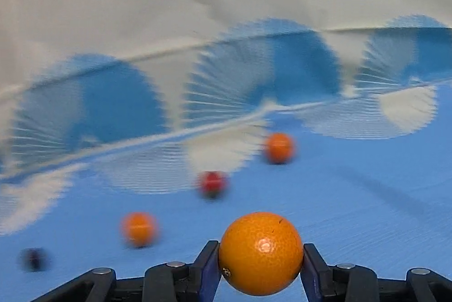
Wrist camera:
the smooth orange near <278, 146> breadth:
3.7 cm
